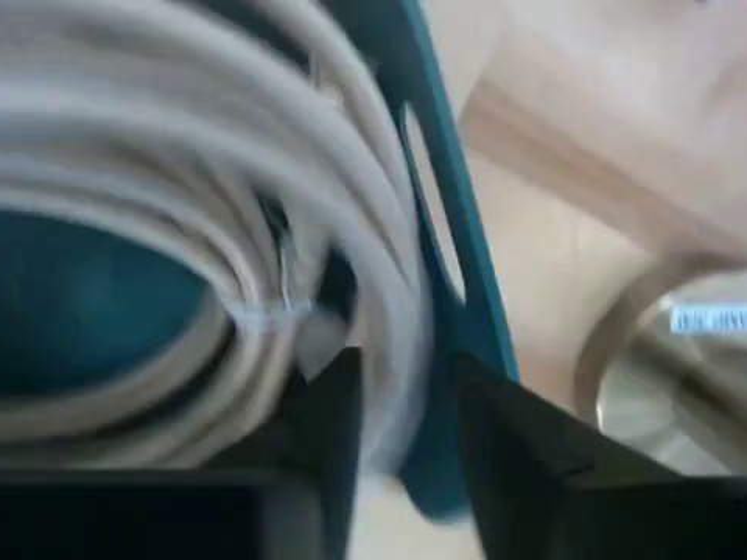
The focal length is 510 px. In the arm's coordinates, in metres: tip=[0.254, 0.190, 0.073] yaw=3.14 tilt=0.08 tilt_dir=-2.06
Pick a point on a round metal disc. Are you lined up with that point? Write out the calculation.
Round metal disc: at (708, 350)
Spot straight below the gripper: (401, 348)
Offset right in the image ≈ 0.126 m
Offset up in the image ≈ -0.030 m
Image right, in the arm's axes = (cos(yaw), sin(yaw)) = (cos(3.14), sin(3.14)) = (-1.000, 0.002)
Image up, in the arm's axes = (-sin(yaw), cos(yaw)) = (-0.002, -1.000)
Move = offset right × image right + offset up × image up = 0.126 × (-1.000, 0.002) + (-0.030) × (-0.002, -1.000) = (-0.126, 0.030) m
Goal = tip + move = (0.254, 0.190) + (-0.126, 0.030) = (0.128, 0.220) m
Distance to move = √((-0.126)² + 0.030²) = 0.130 m
Lined up (within 0.02 m)? 0.130 ≥ 0.02, so no
